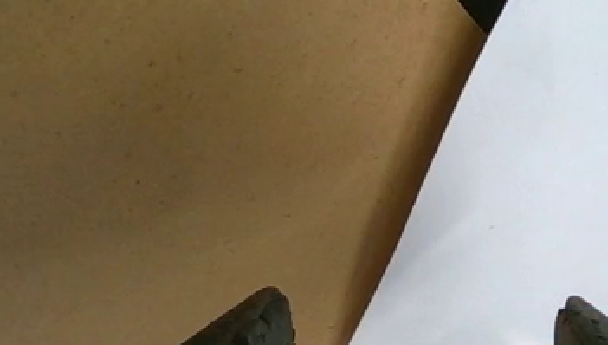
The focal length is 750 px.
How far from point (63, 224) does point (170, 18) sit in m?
0.05

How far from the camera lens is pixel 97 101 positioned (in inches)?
6.02

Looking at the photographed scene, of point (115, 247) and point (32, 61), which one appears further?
point (115, 247)

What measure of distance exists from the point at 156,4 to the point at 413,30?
0.178 ft

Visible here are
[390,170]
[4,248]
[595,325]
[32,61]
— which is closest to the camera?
[595,325]

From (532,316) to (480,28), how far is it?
0.354 feet

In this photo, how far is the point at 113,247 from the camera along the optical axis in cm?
17.4

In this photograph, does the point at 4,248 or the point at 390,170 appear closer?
the point at 4,248

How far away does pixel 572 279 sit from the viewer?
0.23 m

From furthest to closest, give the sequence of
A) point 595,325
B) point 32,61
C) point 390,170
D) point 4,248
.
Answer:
point 390,170 > point 4,248 > point 32,61 > point 595,325

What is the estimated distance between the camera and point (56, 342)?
0.18m

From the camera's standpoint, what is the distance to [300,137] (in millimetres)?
173

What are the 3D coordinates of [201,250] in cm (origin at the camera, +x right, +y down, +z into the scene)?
(-2.3, 1.9, 18.2)

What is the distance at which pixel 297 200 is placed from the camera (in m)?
0.18

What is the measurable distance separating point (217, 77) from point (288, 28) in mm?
17

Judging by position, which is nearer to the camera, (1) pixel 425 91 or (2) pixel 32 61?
(2) pixel 32 61

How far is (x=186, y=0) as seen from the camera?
0.482ft

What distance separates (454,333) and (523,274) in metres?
0.03

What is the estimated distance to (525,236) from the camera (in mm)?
209

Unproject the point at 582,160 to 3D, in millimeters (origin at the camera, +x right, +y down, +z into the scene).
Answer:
(77, -4, 197)

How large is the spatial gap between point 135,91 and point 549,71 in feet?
0.30

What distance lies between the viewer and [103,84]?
15.1 centimetres

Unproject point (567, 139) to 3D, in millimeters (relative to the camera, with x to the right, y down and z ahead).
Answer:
(69, -9, 190)
